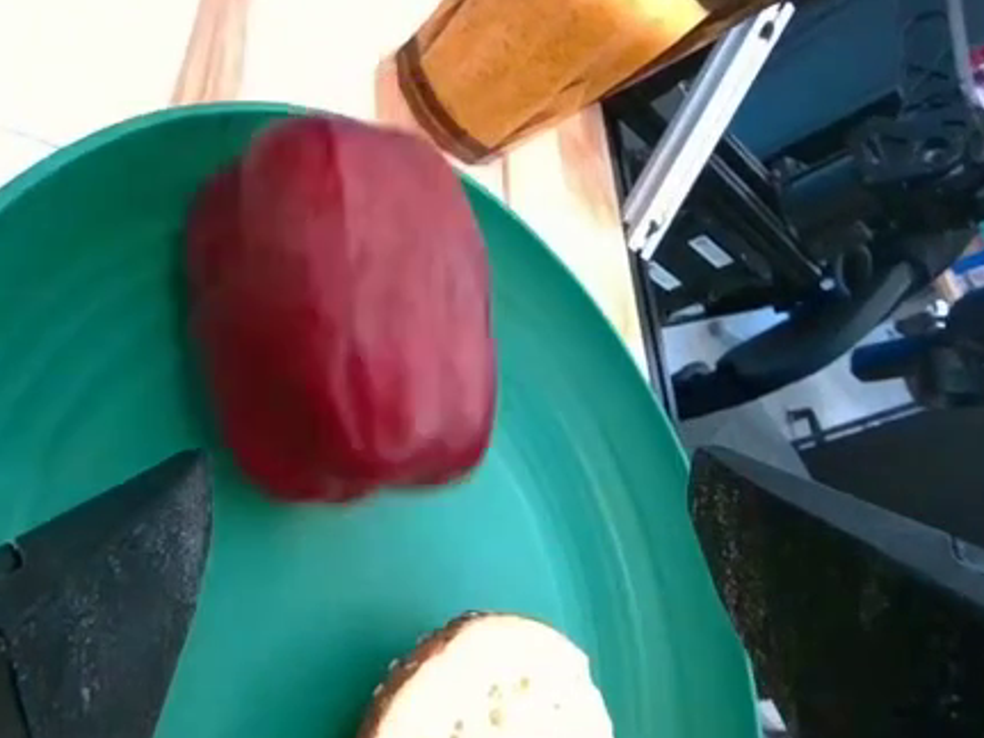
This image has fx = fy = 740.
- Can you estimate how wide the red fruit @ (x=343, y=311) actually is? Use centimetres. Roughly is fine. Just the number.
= 6
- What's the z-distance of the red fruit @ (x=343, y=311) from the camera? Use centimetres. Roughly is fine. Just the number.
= 13
